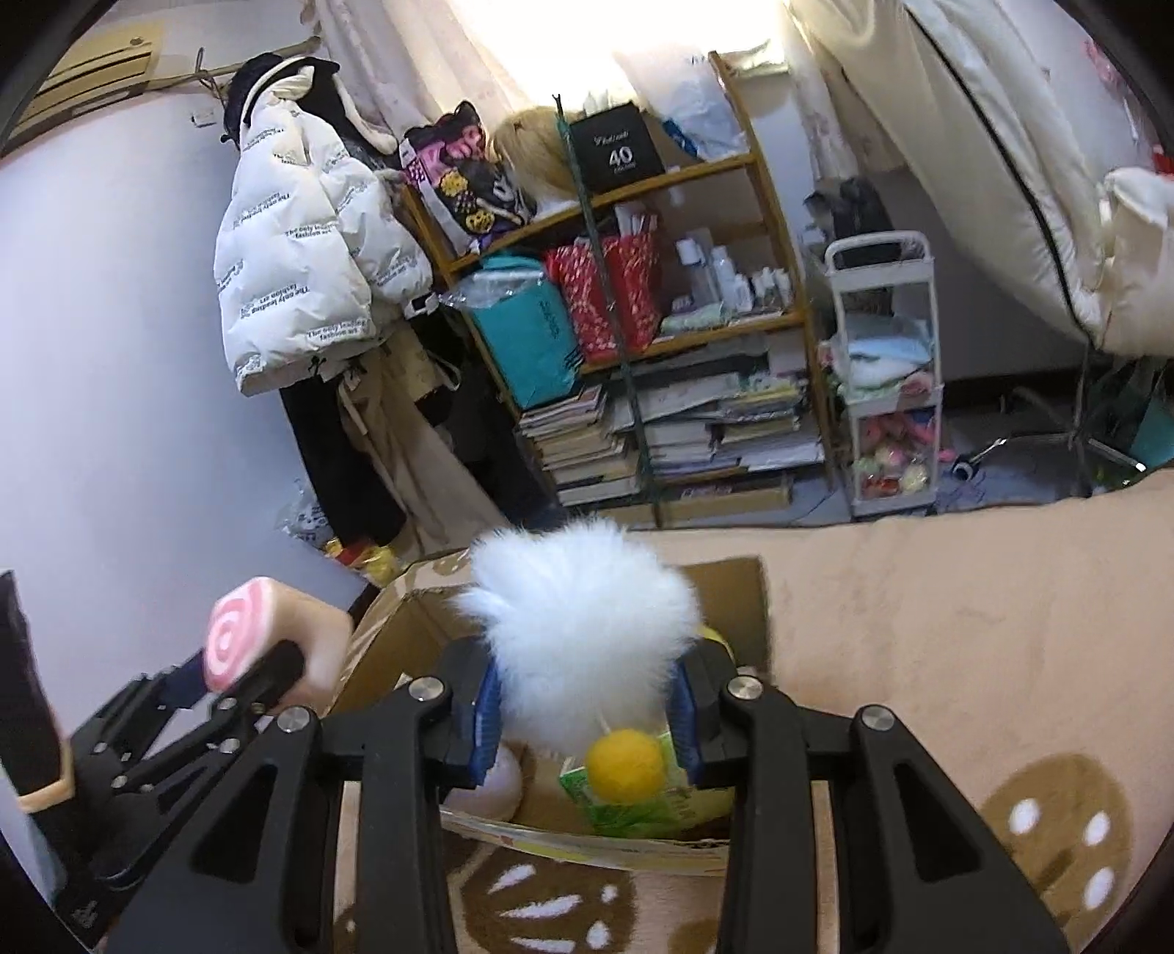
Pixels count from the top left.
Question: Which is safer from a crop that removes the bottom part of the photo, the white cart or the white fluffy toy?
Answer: the white cart

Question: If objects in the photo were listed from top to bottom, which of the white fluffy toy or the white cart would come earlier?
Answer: the white cart

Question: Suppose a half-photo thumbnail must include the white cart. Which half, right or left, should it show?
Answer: right

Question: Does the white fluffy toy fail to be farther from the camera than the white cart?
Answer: yes

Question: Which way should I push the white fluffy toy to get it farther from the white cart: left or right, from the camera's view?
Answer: left

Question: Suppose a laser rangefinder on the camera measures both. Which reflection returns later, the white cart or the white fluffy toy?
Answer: the white cart

